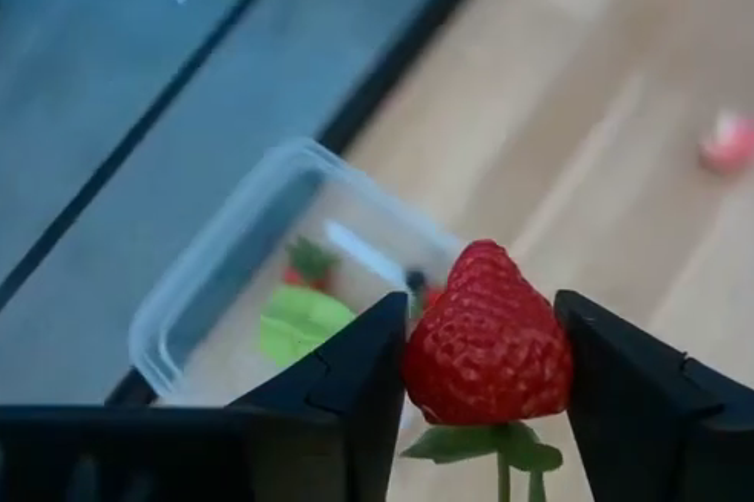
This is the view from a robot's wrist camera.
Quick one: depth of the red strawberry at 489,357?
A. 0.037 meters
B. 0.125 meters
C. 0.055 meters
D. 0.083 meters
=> D. 0.083 meters
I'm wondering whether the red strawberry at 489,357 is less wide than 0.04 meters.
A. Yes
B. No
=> A. Yes
